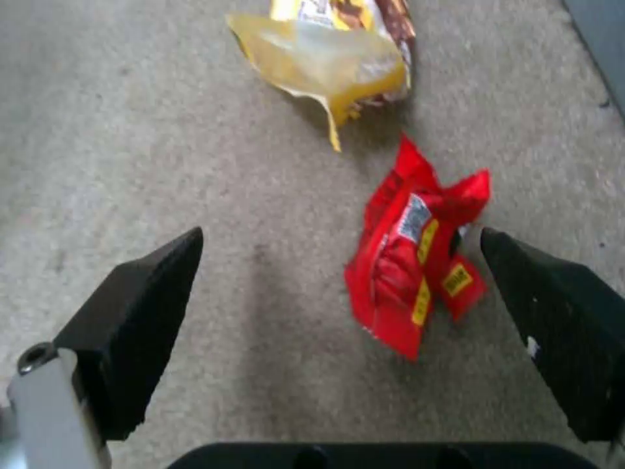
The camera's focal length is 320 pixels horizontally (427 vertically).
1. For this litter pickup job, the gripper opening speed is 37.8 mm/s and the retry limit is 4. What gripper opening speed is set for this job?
The gripper opening speed is set to 37.8 mm/s.
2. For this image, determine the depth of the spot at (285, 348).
Approximately 14.0 cm
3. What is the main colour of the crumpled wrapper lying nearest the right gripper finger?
Red
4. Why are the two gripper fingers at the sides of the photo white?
They're black, not white.
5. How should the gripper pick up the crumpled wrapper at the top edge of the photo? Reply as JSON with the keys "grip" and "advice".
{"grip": "light pinch", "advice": "Close the fingers on a bunched part, because the thin film may slip or tear if only a loose edge is held."}
